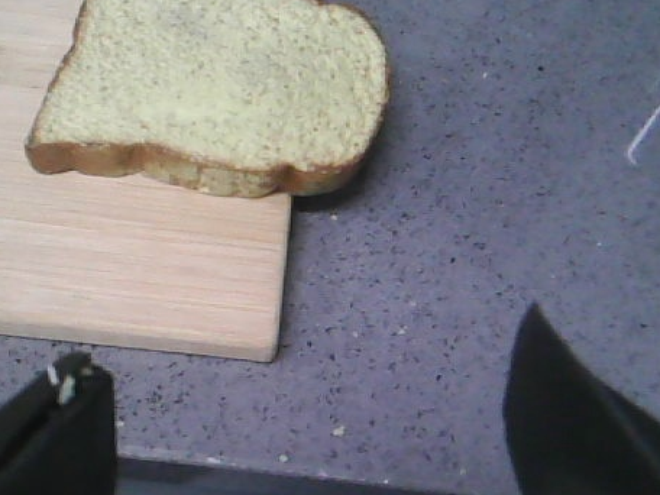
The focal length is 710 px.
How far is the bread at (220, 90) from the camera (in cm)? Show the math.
True span ≈ 13.8 cm
Endpoints: (62, 63), (381, 118)
Span in pixels = √((381 - 62)² + (118 - 63)²) = 324 px
Depth = focal length · true span / span in pixels = 710 · 13.8 / 324 = 30.2 cm
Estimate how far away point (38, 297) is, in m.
0.264
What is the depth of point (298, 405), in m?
0.266
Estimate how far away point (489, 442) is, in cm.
26.4
